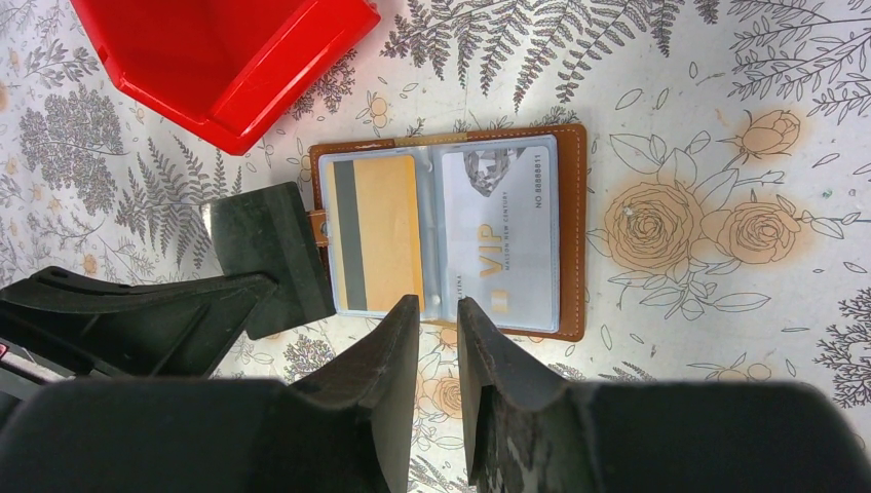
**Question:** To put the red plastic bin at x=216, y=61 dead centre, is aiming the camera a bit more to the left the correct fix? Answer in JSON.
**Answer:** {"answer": "yes"}

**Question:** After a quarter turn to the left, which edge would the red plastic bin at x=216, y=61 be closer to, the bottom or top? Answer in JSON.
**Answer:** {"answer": "bottom"}

